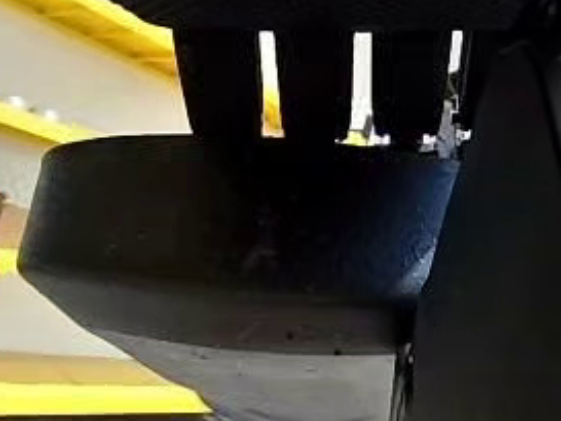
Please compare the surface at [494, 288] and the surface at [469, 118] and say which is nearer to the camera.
The surface at [494, 288] is nearer the lens.
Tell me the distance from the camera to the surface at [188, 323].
Its depth is about 9.7 centimeters.
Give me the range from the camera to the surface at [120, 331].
The camera is 10.8 centimeters from the surface at [120, 331].
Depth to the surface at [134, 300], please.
9.9 centimeters or so.
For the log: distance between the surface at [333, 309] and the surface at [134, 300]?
Close to 3.0 centimeters.
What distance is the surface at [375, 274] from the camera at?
About 9.2 centimeters from the camera.
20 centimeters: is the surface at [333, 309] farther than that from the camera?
nope
